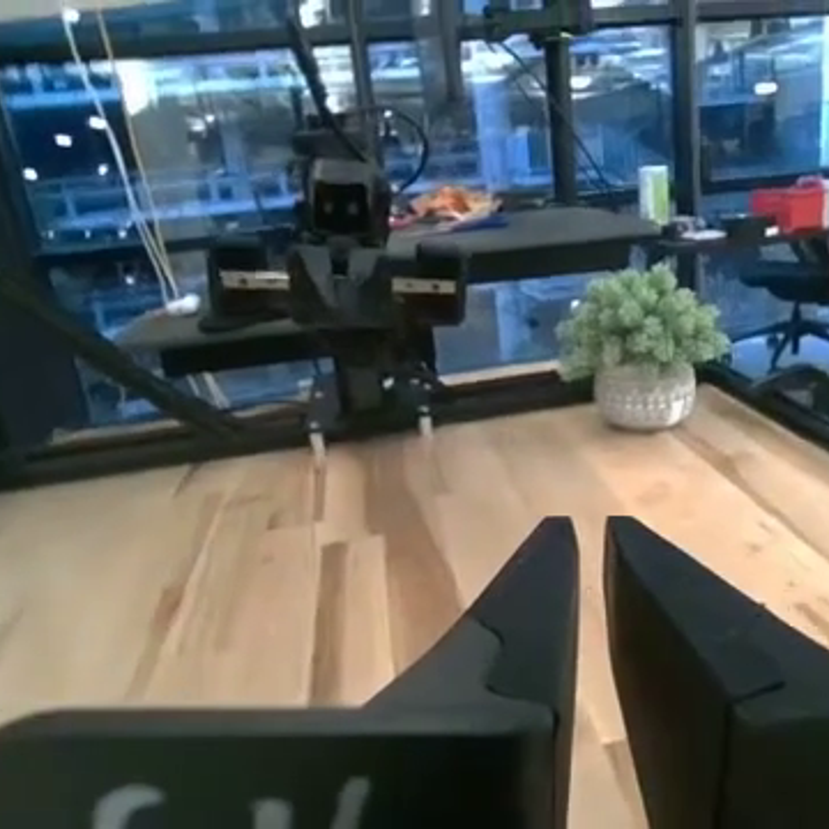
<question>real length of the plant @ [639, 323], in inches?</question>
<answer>5.6 inches</answer>
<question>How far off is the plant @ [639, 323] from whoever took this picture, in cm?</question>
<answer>63.4 centimeters</answer>
